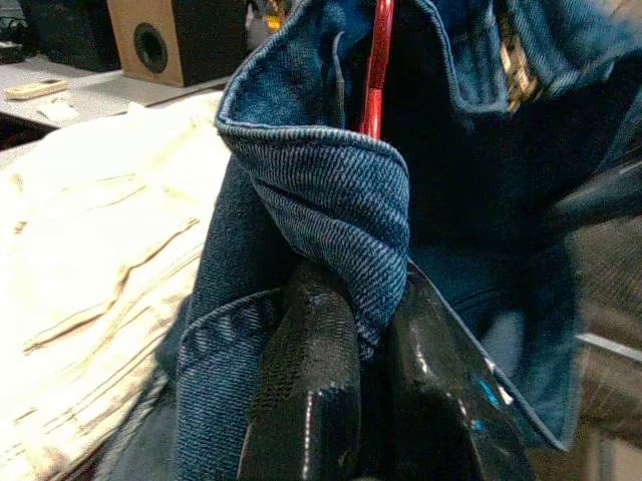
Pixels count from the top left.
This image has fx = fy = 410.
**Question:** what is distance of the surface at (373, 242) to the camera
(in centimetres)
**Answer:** 6.8

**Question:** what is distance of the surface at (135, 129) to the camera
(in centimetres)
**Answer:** 49.9

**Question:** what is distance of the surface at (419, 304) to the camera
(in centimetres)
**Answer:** 6.9

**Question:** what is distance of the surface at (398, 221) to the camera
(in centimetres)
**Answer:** 6.9

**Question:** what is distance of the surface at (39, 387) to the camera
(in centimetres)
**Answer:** 28.3

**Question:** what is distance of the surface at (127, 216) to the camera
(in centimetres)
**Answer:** 40.6

